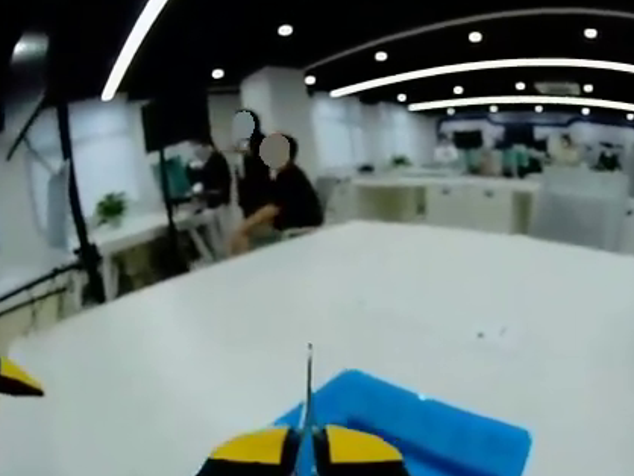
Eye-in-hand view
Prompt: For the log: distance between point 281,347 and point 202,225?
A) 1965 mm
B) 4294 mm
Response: A) 1965 mm

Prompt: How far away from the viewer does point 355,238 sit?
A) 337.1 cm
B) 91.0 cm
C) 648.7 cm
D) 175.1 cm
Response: B) 91.0 cm

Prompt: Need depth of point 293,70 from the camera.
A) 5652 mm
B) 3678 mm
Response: B) 3678 mm

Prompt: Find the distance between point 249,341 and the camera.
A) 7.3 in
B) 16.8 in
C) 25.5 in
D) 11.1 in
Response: B) 16.8 in

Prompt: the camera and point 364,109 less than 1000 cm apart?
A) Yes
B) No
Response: A) Yes

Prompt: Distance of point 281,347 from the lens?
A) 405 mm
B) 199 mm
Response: A) 405 mm

